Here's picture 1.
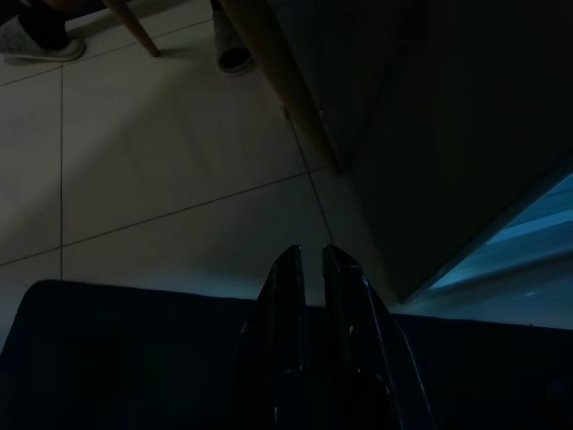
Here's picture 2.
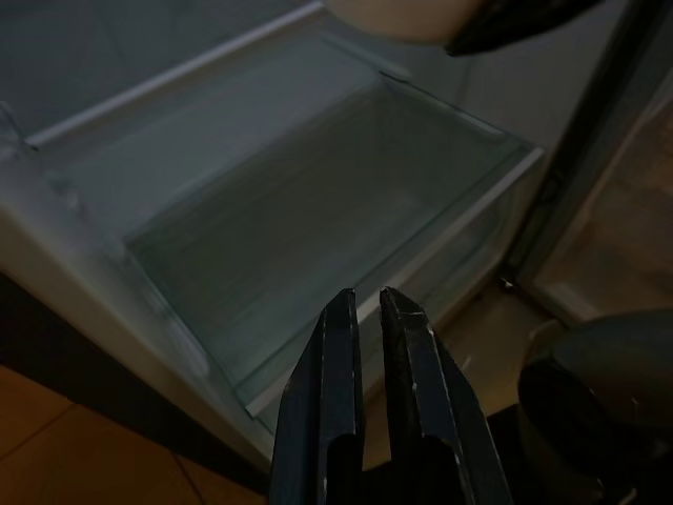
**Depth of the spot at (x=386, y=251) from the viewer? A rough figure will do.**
47 cm

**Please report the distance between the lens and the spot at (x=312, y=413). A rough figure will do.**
7 cm

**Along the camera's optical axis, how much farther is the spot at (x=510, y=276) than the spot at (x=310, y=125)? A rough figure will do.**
11 cm

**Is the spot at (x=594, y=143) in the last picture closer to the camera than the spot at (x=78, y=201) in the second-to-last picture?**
yes

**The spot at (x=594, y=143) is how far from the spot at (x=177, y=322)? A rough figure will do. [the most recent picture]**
48 cm

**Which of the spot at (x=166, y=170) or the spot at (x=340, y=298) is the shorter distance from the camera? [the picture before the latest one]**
the spot at (x=340, y=298)

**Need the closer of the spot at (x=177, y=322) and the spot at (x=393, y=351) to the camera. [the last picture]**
the spot at (x=393, y=351)

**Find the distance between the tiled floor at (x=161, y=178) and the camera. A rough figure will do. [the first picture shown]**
85 cm

